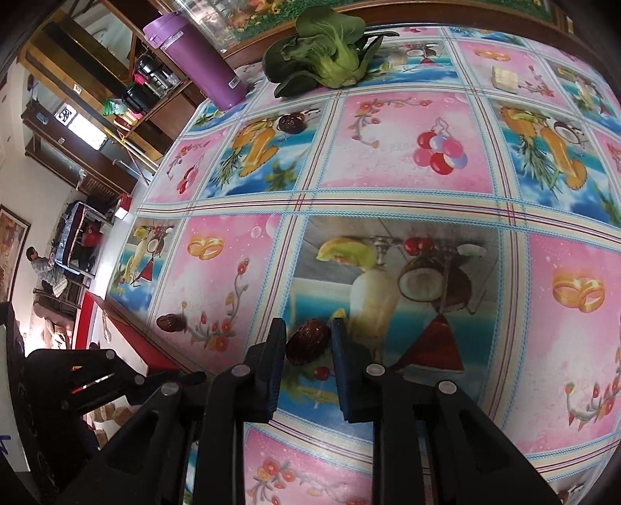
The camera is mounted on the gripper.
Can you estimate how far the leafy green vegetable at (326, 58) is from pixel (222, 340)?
It's about 27.2 centimeters.
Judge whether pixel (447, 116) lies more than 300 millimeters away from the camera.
no
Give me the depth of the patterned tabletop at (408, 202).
The depth is 13.6 centimeters.
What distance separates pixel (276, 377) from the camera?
Around 8.5 centimeters.
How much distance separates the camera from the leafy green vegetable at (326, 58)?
It's about 17.5 centimeters away.
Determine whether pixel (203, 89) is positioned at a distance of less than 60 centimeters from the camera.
yes
